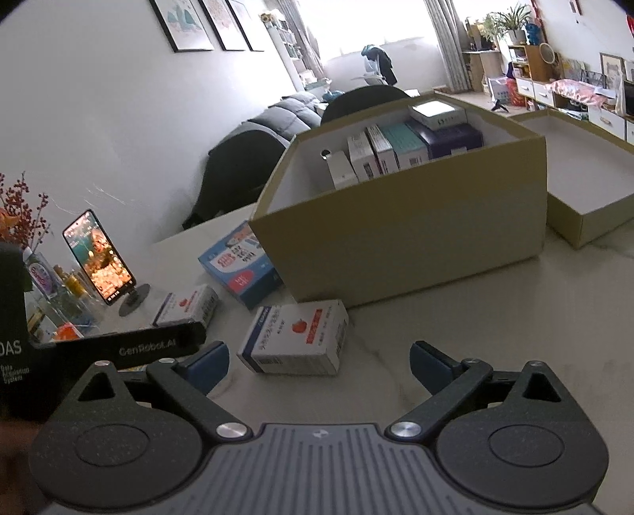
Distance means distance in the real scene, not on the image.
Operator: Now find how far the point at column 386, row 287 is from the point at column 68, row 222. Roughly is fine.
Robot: around 88 centimeters
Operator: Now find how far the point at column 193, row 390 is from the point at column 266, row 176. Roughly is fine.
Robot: around 124 centimeters
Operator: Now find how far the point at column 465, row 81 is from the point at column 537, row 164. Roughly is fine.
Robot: around 491 centimeters
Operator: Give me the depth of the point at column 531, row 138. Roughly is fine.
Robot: around 16 centimeters
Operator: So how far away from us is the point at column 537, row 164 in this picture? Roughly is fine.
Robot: around 17 centimeters
